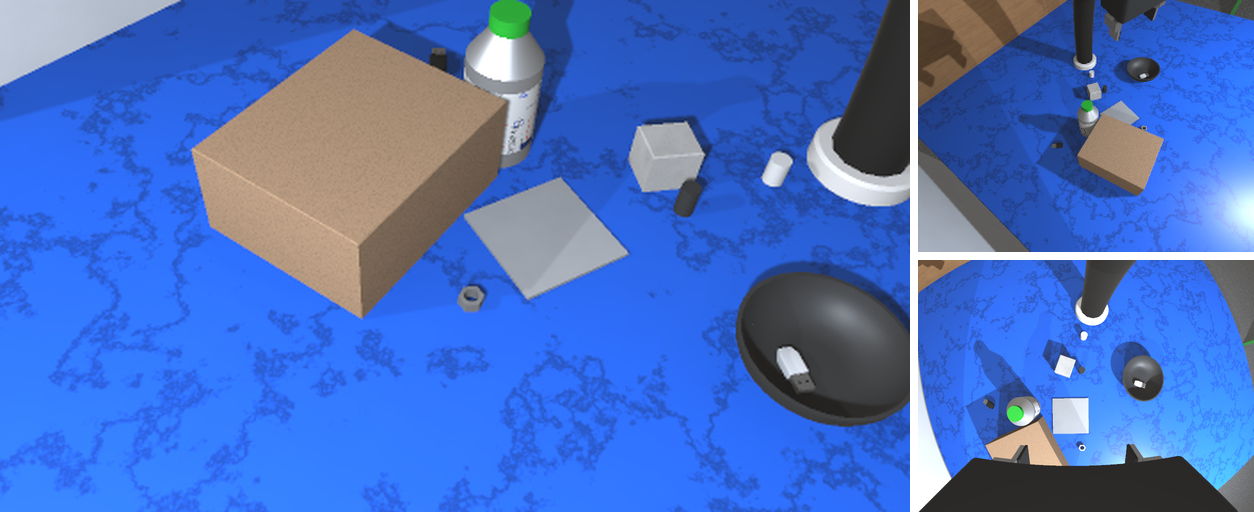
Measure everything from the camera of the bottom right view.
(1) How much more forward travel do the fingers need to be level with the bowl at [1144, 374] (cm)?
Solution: 32.0cm.
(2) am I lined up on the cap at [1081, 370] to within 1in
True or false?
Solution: False.
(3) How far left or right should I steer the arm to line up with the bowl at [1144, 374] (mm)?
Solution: Right 181mm.
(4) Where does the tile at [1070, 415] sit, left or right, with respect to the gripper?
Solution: Left.
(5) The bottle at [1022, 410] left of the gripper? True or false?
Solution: True.
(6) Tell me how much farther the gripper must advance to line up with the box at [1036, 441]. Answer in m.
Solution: 0.207m.
